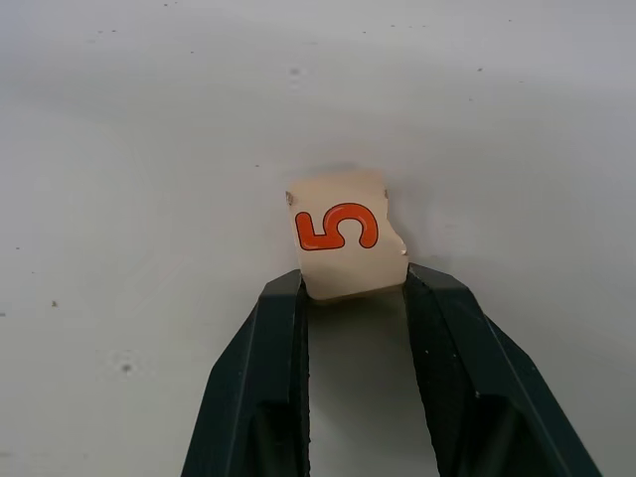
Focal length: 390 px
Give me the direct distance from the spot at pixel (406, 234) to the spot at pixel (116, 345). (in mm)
That's roughly 86 millimeters.

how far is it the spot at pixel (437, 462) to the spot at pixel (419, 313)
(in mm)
Approximately 28 millimeters.

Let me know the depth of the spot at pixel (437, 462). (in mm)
Depth: 72 millimeters.

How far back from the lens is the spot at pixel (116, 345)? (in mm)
Around 106 millimeters.

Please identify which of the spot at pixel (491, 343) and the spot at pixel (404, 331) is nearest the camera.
The spot at pixel (491, 343) is closer.

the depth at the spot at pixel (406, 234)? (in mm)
Looks like 112 millimeters.

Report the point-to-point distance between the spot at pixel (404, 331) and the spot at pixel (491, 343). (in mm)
It's about 35 millimeters.

